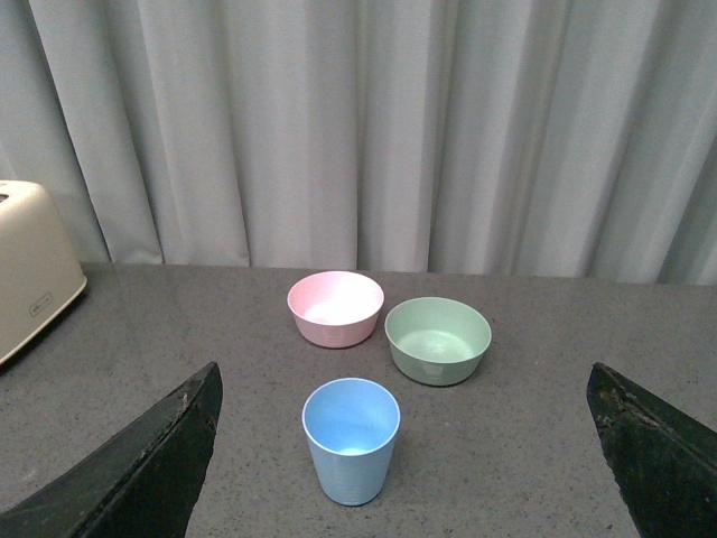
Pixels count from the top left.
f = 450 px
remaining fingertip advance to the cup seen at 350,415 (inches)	8
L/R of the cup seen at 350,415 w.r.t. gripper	left
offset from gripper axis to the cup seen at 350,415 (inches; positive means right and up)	-1, -9
